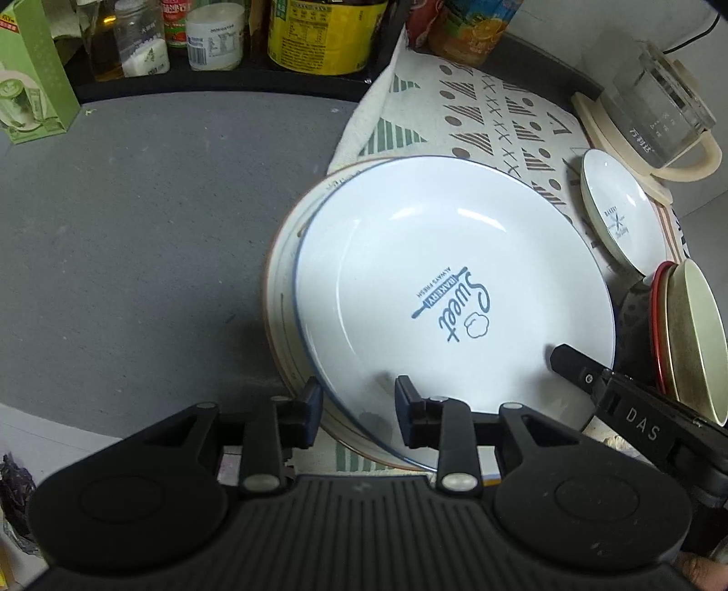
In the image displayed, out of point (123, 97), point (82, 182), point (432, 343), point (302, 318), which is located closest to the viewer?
point (302, 318)

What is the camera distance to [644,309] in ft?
0.686

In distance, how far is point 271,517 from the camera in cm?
5.1

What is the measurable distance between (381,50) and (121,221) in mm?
252

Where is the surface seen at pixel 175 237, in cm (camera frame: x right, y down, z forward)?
(-13.2, -4.8, 21.4)

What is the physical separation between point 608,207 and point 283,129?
1.268 feet

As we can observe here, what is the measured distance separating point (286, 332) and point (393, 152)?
0.617ft

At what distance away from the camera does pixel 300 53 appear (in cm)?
22.8

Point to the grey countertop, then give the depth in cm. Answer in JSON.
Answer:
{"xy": [136, 237], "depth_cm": 20.8}

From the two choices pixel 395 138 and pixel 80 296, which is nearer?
pixel 80 296

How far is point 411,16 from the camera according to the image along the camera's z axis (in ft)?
0.957

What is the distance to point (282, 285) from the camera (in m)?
0.173

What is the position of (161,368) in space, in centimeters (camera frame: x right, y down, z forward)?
(-12.8, 4.1, 19.0)

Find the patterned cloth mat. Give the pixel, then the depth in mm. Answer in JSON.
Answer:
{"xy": [491, 118], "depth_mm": 322}

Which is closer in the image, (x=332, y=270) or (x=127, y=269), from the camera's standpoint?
(x=332, y=270)

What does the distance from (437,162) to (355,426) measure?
16.4 cm

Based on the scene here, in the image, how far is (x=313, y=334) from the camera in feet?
0.522

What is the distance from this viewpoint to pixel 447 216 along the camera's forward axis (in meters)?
0.205

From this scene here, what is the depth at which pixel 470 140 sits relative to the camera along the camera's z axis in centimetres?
29.9
